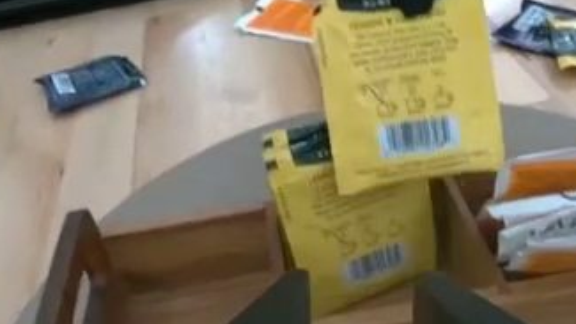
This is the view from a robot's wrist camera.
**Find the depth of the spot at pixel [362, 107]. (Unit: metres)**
0.217 m.

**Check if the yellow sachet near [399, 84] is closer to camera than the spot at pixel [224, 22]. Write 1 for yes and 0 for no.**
1

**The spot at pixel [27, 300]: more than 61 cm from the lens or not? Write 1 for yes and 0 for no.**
0

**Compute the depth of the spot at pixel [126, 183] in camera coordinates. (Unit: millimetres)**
361 mm.

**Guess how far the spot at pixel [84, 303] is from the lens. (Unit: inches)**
9.1 in.

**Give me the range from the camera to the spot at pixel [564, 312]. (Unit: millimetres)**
195 mm.

